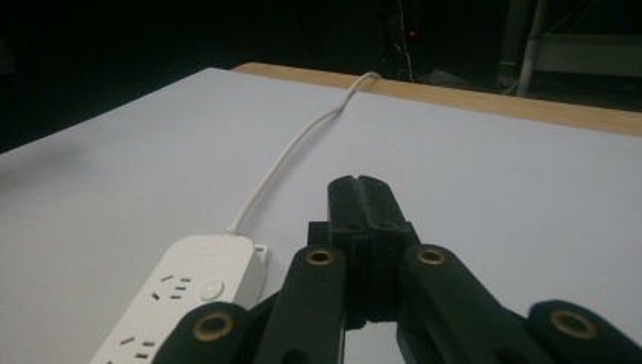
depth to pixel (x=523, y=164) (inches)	12
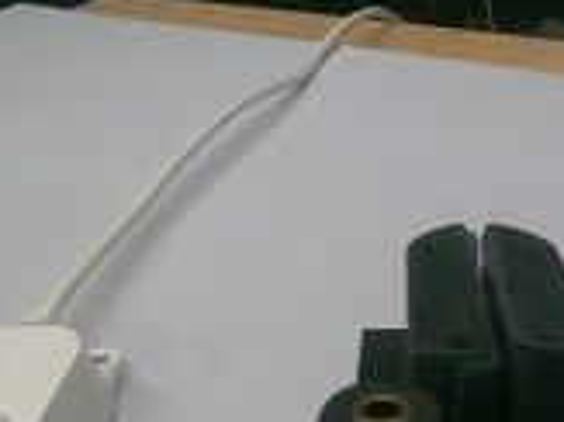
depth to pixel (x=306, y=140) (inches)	17
